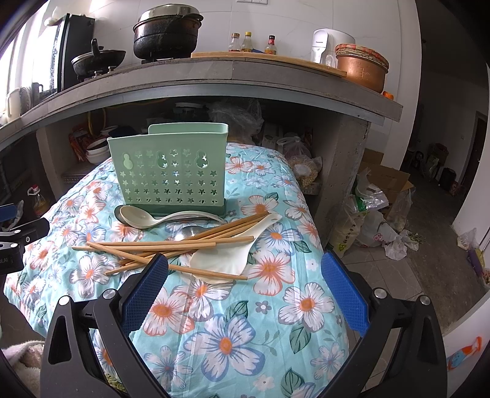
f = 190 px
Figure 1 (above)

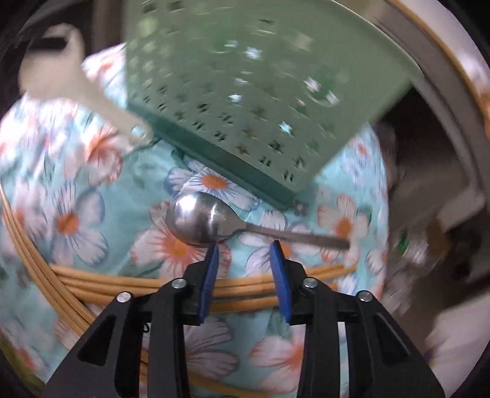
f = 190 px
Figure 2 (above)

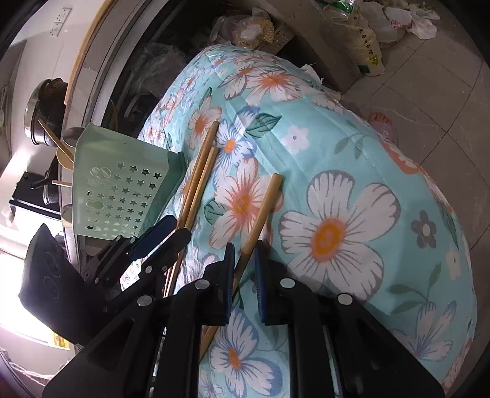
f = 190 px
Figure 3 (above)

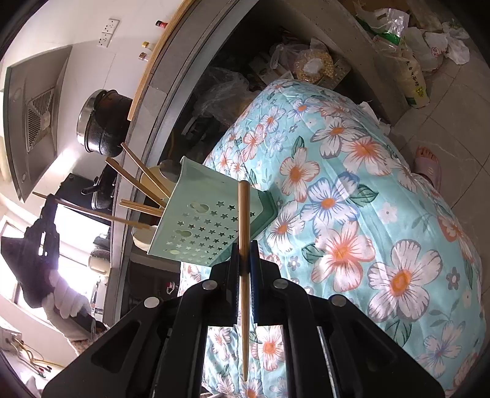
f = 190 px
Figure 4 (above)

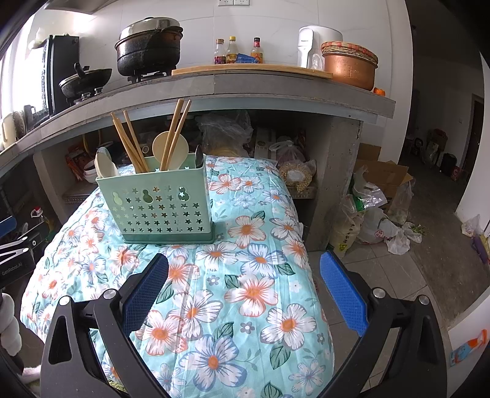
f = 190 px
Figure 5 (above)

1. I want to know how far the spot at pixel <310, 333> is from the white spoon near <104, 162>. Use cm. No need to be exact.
40 centimetres
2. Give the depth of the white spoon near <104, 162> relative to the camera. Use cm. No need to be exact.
25 centimetres
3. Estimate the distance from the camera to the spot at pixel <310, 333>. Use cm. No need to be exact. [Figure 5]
19 centimetres
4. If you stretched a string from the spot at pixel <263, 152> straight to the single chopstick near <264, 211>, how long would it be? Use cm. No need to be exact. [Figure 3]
4 centimetres
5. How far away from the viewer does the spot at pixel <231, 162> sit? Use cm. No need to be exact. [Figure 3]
15 centimetres
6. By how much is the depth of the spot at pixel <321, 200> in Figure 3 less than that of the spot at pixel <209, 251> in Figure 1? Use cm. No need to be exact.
15 centimetres
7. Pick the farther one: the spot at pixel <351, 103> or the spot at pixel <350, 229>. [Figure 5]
the spot at pixel <350, 229>
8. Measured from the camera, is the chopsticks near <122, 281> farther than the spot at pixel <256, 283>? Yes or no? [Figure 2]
no
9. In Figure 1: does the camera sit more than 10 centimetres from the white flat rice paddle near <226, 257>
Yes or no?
yes
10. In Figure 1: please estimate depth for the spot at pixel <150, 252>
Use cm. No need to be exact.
23 centimetres
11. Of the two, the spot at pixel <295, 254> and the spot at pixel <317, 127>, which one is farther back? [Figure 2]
the spot at pixel <295, 254>
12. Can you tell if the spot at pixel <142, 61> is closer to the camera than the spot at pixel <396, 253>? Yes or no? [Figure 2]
yes
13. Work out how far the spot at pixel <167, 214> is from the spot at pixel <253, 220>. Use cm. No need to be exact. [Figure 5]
15 centimetres
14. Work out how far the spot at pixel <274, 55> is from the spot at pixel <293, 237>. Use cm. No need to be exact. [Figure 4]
65 centimetres
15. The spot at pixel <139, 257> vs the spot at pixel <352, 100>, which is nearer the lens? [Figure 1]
the spot at pixel <139, 257>
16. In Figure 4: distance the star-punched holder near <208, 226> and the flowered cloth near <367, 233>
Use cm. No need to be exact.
20 centimetres
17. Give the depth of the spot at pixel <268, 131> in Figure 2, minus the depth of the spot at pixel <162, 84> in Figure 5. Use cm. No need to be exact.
-30 centimetres
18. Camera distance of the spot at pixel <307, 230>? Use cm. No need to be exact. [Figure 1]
29 centimetres
